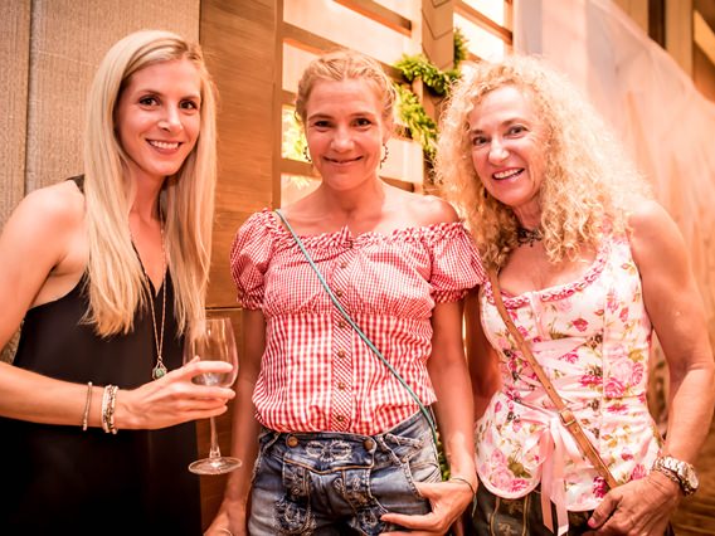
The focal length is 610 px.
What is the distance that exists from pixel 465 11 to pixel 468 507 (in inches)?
152

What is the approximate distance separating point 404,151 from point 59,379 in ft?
10.4

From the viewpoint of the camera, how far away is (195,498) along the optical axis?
1523 millimetres

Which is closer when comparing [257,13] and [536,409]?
[536,409]

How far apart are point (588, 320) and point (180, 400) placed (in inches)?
37.8

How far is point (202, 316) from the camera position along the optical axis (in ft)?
4.78

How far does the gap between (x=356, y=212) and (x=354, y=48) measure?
7.81 feet

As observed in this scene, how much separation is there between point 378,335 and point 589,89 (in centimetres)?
383

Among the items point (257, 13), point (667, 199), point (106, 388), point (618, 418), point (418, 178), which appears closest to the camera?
point (106, 388)

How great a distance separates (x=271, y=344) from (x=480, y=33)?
4.02 metres

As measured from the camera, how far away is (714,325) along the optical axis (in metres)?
6.28

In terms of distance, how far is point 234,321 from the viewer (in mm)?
2577

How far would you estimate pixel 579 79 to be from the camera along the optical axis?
448 centimetres

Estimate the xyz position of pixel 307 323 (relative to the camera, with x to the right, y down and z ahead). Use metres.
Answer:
(-0.12, 0.14, 1.48)

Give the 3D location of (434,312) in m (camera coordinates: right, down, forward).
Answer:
(0.20, 0.12, 1.61)

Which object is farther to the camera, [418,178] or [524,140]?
[418,178]

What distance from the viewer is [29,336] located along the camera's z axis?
127cm

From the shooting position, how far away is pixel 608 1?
4917 mm

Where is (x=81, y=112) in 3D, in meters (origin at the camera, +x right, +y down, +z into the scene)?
(-0.87, -0.49, 1.90)

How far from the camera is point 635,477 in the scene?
145 centimetres

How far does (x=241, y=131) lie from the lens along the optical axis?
103 inches

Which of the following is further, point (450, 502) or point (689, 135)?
point (689, 135)

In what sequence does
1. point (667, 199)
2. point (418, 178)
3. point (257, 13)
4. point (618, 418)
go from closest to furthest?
point (618, 418), point (257, 13), point (418, 178), point (667, 199)
